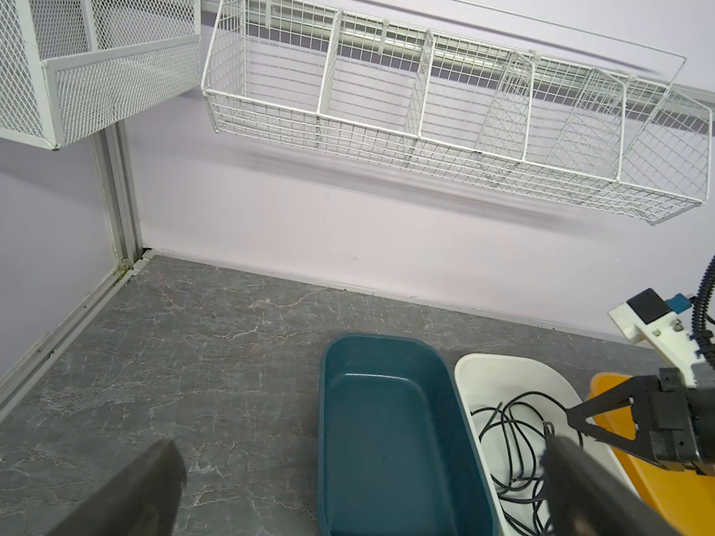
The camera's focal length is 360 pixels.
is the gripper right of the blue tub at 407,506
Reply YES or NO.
NO

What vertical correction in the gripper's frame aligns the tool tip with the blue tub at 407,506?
30.3 centimeters down

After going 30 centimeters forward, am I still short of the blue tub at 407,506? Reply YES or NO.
NO

